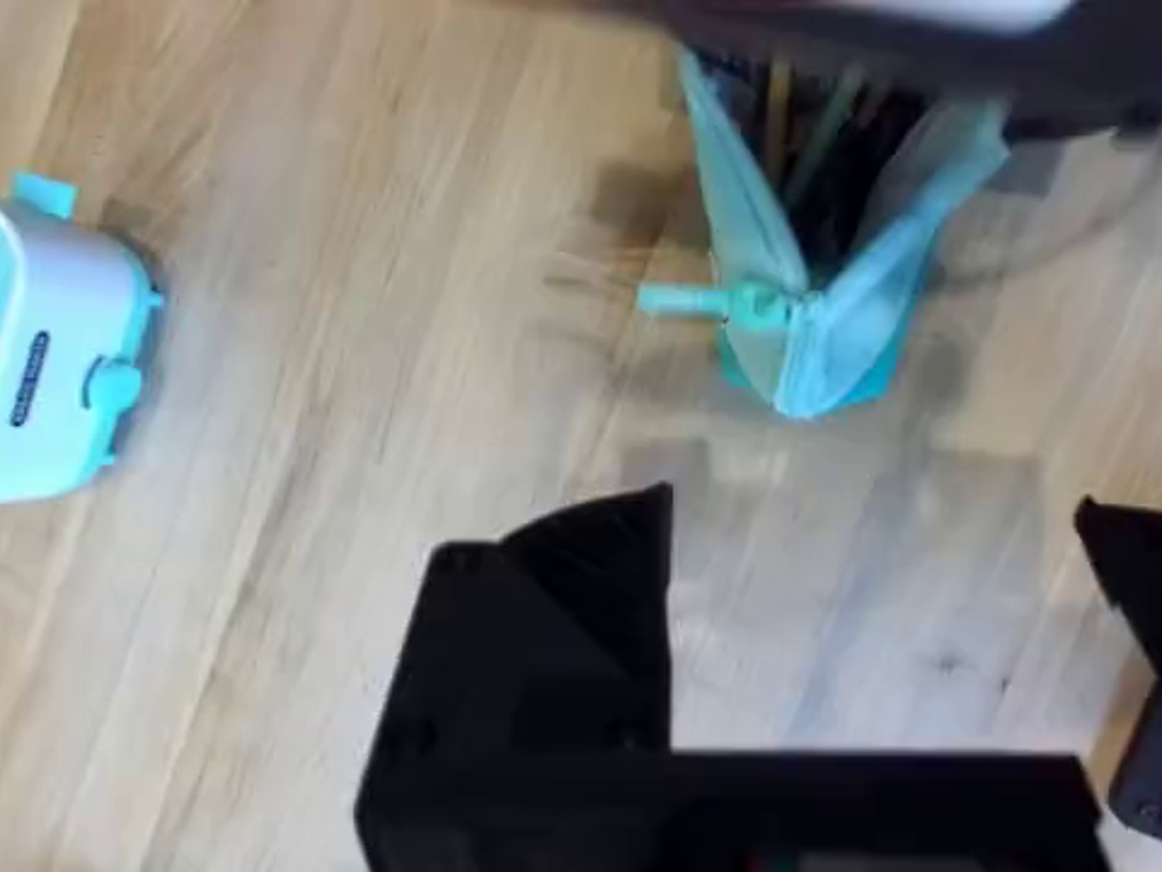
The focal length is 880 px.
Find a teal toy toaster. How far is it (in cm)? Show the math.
Position in the image: (6, 340)
Edge pixels: (37, 175), (37, 497)
Size in the image = 497 - 175 = 322 px
Real size ~ 15.2 cm
Depth = focal length * real size / size in the image = 880 * 15.2 / 322 = 41.5 cm
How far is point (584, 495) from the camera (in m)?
0.428
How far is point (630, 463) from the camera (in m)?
0.425
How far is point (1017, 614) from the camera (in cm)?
41.0
